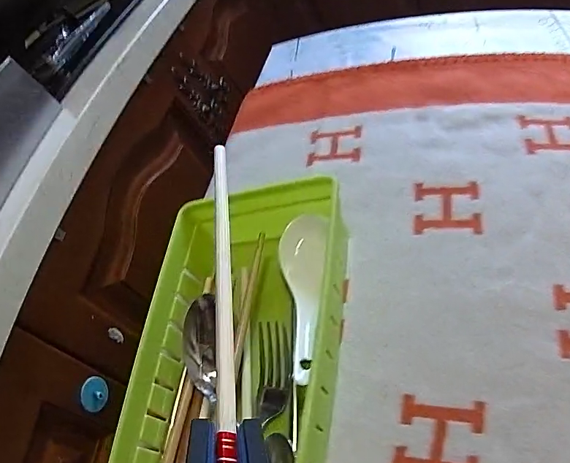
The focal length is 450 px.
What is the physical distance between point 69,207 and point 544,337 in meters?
0.404

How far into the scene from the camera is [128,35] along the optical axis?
510 mm

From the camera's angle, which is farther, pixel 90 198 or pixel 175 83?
pixel 175 83

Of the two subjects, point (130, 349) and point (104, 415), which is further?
point (130, 349)

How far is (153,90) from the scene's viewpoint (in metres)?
0.533

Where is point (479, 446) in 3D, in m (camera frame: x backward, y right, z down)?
(-0.192, 0.102, 0.101)

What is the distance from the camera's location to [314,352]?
0.211 metres

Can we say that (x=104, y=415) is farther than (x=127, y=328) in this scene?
No

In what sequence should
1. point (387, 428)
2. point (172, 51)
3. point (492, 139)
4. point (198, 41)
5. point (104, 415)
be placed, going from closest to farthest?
point (387, 428) → point (492, 139) → point (104, 415) → point (172, 51) → point (198, 41)

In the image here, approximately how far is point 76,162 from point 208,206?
16.7cm

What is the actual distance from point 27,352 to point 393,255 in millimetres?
314

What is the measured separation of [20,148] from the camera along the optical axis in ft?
1.290

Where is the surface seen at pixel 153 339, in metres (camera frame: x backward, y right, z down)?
(-0.265, -0.082, 0.067)

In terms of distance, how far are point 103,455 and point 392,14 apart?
93.4 cm

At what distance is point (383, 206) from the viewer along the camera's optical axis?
12.19 inches

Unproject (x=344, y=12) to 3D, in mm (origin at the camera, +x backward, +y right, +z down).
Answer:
(-879, 139, -477)

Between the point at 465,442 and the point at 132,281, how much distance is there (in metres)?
0.389

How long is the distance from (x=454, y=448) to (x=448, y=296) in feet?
0.289

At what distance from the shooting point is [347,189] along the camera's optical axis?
1.092 feet

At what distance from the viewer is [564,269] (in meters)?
0.228

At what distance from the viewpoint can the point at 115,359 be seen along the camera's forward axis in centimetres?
43.3

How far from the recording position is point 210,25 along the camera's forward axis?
26.57 inches

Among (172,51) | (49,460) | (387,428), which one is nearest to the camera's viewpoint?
(387,428)
